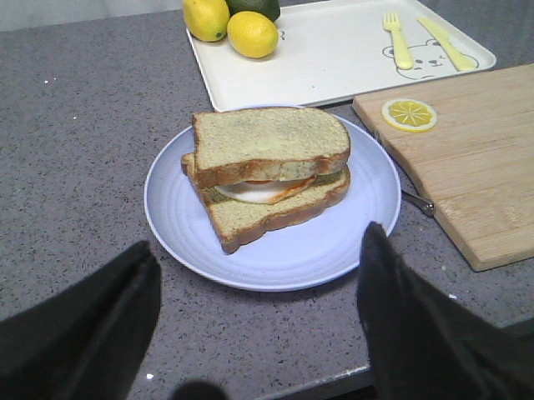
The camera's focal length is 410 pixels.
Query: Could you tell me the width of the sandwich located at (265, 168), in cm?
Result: 15.1 centimetres
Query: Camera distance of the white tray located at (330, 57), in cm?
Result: 57.7 centimetres
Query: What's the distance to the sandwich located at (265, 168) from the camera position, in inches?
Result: 13.4 inches
